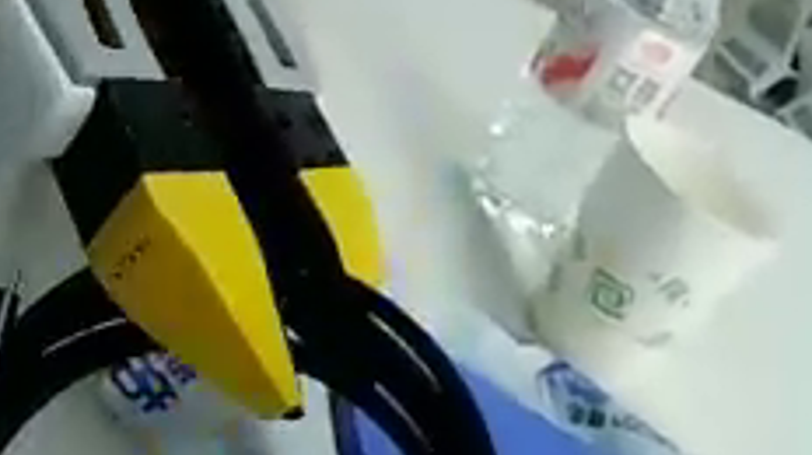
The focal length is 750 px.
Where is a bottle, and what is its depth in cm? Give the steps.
Pixel: (621, 54)
Edge pixels: (557, 24), (675, 93)
Apparent size = √((675 − 557)² + (93 − 24)²) = 137 px
Actual size ≈ 5.6 cm
Depth = focal length × actual size / apparent size = 750 × 5.6 / 137 = 30.7 cm
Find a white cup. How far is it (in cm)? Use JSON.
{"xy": [673, 232], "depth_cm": 23.7}
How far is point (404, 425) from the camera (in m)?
0.132
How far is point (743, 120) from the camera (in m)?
0.810
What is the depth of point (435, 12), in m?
0.538
